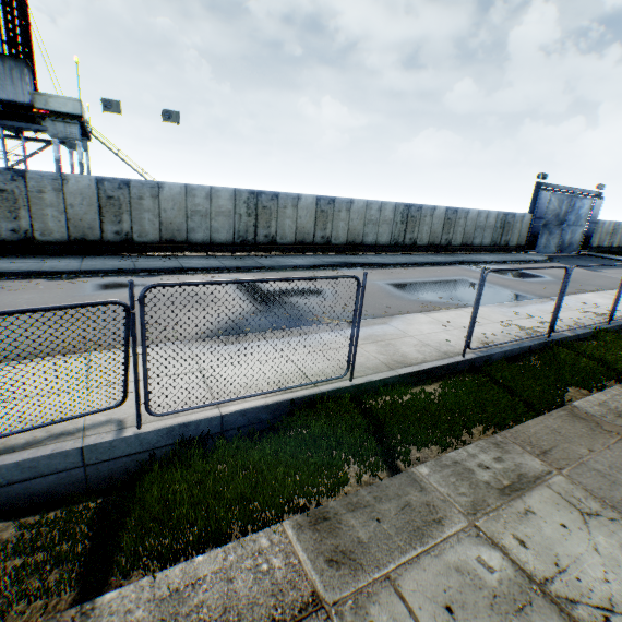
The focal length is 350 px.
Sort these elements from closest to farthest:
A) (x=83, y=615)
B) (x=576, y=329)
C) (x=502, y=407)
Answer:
(x=83, y=615) → (x=502, y=407) → (x=576, y=329)

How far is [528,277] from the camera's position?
20.8 m

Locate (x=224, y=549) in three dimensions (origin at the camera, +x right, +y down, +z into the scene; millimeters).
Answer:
(-870, 2374, 3598)

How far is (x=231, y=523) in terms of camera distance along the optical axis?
13.4 ft

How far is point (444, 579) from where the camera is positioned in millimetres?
3534

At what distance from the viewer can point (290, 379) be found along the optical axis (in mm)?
6210

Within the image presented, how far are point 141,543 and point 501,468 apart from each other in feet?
15.2

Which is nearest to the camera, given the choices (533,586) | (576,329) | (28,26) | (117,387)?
(533,586)

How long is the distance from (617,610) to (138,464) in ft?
18.7

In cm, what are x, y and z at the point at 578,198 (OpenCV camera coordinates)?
(2584, -1099, 3354)

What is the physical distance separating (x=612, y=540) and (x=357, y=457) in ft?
9.76

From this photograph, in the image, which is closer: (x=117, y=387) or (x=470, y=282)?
(x=117, y=387)

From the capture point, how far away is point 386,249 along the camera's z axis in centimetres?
2383

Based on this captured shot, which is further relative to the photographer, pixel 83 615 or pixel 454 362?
pixel 454 362

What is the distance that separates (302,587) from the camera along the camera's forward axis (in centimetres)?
334

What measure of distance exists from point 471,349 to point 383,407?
3.76 m

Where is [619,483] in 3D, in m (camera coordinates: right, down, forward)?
(4.26, 2.37, 5.00)

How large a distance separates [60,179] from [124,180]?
7.84 ft

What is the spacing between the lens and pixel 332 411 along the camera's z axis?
592cm

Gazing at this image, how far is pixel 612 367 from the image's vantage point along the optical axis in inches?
348

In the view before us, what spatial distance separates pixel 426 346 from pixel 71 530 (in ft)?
25.3

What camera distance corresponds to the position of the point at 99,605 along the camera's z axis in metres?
3.05

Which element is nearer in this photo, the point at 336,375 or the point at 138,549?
the point at 138,549
